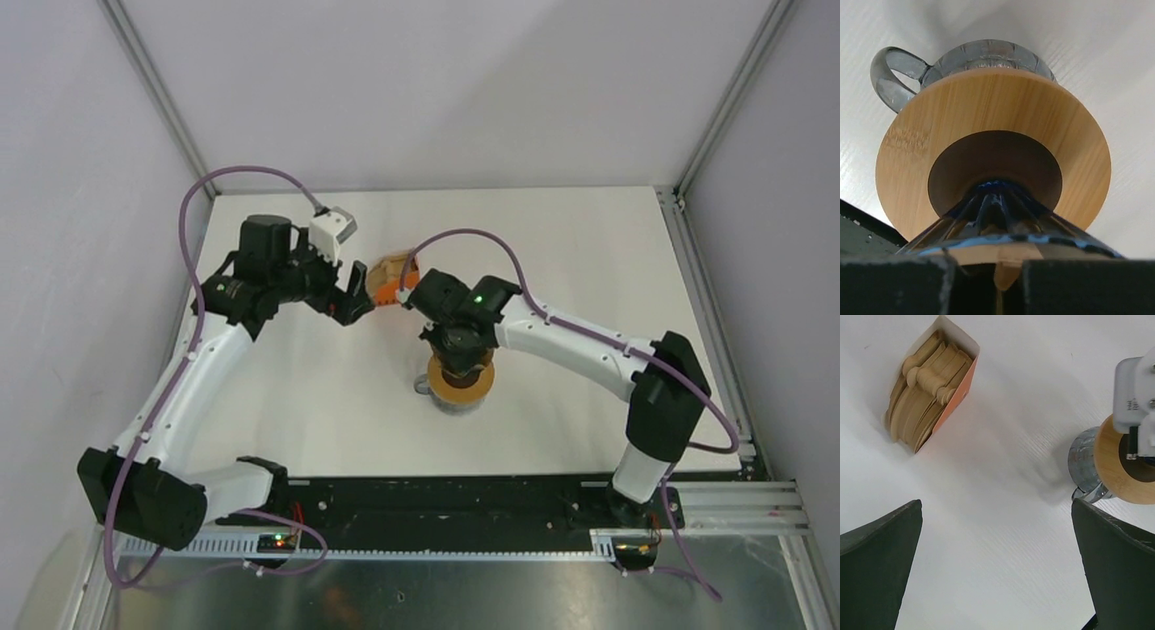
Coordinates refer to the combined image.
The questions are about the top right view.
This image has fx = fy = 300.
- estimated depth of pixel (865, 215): 0.294 meters.
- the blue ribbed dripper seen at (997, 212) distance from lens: 0.115 meters.
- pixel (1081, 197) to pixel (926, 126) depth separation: 0.024 meters.
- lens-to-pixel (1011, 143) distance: 0.137 meters.
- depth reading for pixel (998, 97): 0.129 meters.
